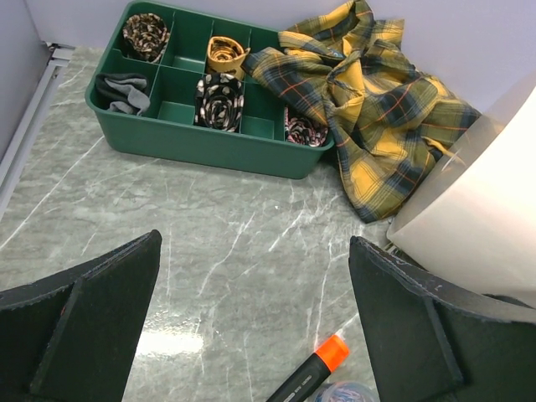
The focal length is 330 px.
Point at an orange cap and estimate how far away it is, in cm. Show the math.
Location: (332, 353)
Endpoints: (324, 361), (343, 342)
Size in the image = sqrt((343 - 324)^2 + (361 - 342)^2) = 27 px
Actual size: about 3.0 cm
Depth = focal length * actual size / size in the image = 330 * 3.0 / 27 = 36.7 cm
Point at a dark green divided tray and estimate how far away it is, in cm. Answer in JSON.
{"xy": [180, 138], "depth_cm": 40.5}
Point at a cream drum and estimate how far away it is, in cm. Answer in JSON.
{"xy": [477, 218], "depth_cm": 28.8}
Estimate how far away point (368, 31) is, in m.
0.504
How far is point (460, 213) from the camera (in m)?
0.295
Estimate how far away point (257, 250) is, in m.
0.416
